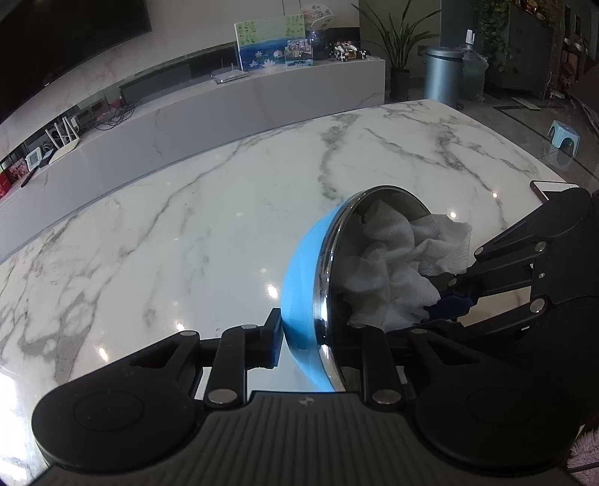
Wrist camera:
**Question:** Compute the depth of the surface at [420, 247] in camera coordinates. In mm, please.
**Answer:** around 157 millimetres

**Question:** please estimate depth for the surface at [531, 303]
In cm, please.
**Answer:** around 8.4 centimetres

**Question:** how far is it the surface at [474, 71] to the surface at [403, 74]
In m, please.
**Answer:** around 0.642 metres

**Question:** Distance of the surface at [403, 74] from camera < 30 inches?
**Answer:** no

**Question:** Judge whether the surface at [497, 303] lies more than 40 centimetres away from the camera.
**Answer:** no

